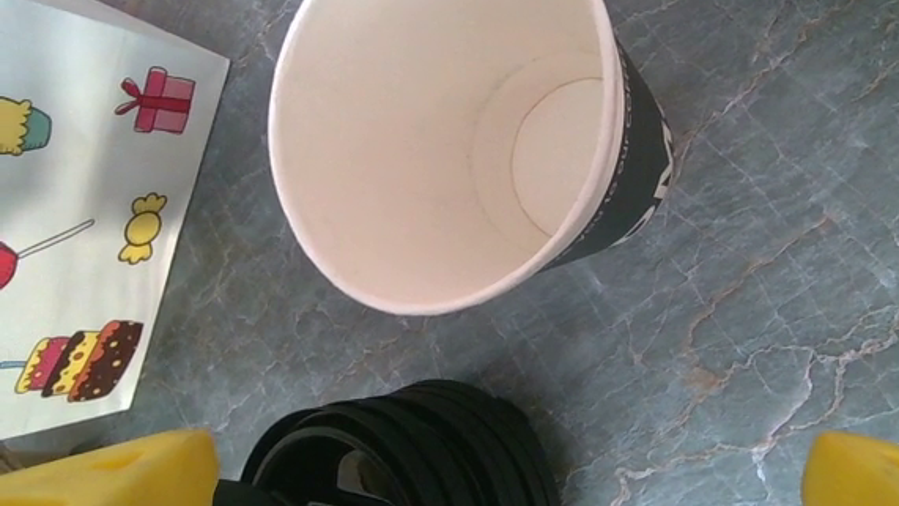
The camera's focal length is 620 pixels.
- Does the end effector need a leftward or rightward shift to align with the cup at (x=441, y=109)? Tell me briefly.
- Pretty sure it's left.
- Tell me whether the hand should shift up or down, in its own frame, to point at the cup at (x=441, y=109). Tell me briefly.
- Move the gripper up.
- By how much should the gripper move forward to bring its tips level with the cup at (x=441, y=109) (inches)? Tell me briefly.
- Estimated 4.5 inches.
